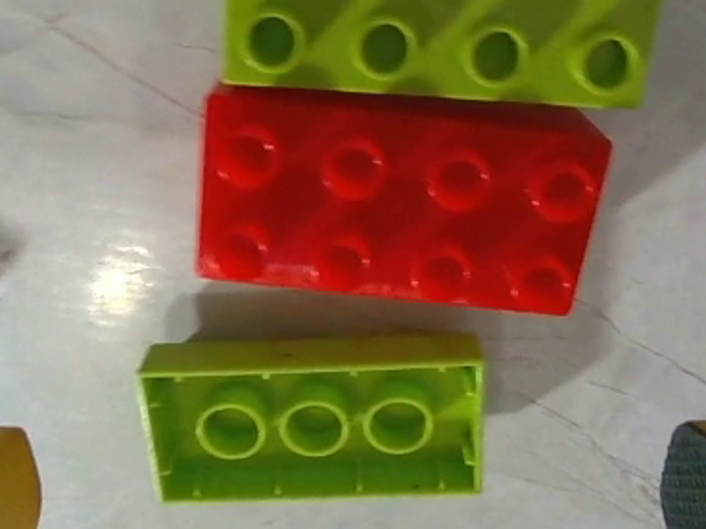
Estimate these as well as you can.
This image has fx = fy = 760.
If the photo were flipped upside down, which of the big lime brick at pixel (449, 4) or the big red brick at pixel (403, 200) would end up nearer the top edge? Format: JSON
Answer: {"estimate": "the big red brick"}
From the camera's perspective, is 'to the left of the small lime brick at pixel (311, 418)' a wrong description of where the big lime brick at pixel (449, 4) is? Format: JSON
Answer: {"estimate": "yes"}
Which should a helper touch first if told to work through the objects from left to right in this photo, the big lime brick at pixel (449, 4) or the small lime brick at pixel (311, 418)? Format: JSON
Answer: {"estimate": "the small lime brick"}
